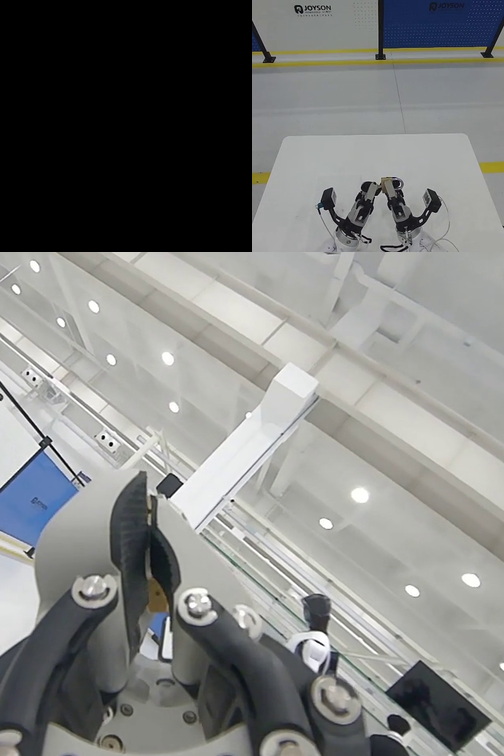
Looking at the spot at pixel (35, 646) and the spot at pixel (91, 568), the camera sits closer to the spot at pixel (35, 646).
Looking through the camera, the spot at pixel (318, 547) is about 7.8 m away.
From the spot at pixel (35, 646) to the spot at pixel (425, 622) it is 8.4 m.
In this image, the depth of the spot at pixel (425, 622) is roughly 7.6 m.
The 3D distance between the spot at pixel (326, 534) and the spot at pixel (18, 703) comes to 7.9 m.
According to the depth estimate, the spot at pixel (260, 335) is 6.0 m from the camera.
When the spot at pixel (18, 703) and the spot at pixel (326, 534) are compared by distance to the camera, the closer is the spot at pixel (18, 703).
